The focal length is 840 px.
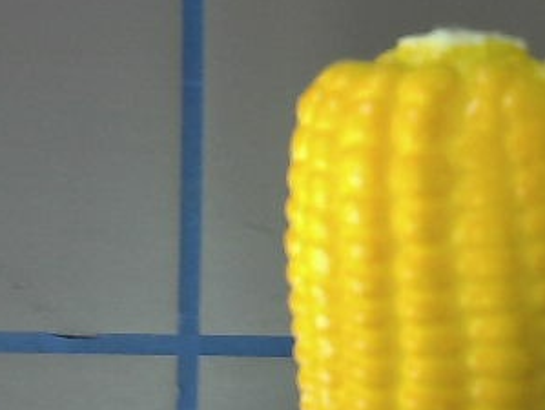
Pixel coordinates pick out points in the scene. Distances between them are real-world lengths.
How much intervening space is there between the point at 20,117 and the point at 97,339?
0.109 m

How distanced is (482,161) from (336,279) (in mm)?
25

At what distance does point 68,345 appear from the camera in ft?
1.355

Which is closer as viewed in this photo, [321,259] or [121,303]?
[321,259]

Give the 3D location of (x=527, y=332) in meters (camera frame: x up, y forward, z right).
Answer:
(-0.017, 0.106, 0.033)

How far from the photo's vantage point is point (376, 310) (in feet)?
0.364

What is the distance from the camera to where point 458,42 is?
0.116 m

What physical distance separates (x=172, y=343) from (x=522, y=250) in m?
0.316

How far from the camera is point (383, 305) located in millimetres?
110

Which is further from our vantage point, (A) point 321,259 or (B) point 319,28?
(B) point 319,28

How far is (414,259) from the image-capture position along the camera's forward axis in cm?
10.7

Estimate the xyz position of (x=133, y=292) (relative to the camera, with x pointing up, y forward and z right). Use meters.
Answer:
(-0.041, 0.407, -0.063)

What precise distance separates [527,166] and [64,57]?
0.329m

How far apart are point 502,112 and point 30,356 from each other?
35.1 centimetres

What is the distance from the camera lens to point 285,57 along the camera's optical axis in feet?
1.272

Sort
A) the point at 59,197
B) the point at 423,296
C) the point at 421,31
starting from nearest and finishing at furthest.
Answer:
the point at 423,296, the point at 421,31, the point at 59,197

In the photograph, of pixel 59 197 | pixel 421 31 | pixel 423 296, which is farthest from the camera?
pixel 59 197

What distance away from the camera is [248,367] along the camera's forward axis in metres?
0.402

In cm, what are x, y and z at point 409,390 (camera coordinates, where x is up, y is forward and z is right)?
(-2.5, 11.0, 1.8)

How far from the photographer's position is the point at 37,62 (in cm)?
40.4

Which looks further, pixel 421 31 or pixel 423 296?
pixel 421 31

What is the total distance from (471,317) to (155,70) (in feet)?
1.016

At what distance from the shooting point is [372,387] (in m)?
0.113
